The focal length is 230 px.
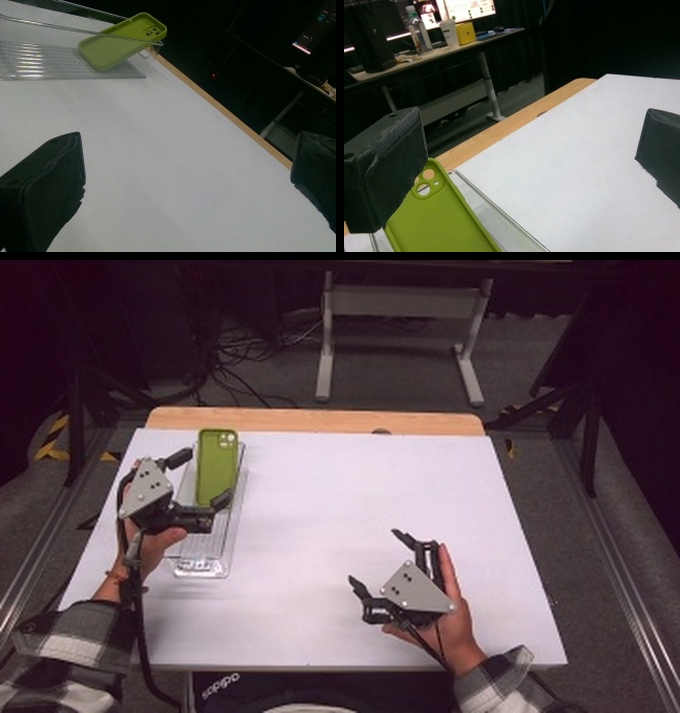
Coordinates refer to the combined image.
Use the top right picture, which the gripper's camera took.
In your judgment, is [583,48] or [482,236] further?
[583,48]

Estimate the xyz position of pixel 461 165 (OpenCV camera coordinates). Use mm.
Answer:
(-89, 69, 402)

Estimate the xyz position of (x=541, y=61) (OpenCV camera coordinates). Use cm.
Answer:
(34.9, -77.8, 274.5)

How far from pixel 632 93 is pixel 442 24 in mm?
1066

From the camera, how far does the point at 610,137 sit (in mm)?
384

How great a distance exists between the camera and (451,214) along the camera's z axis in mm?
234

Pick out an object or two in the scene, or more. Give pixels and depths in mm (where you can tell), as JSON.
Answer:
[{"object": "case", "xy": [434, 215], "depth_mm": 232}, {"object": "bin", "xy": [503, 217]}]

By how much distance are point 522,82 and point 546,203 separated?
2.450m

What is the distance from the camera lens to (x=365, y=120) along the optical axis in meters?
1.437

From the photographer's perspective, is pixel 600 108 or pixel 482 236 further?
pixel 600 108

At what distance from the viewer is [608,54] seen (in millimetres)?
1197

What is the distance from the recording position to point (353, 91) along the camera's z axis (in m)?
0.871

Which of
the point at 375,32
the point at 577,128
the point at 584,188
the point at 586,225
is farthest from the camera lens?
the point at 375,32

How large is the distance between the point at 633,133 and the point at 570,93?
0.268 metres

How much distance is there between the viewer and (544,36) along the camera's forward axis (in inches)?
55.45

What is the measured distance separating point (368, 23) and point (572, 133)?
102.3 cm

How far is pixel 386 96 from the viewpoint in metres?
1.389

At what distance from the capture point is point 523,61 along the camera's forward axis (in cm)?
259.7
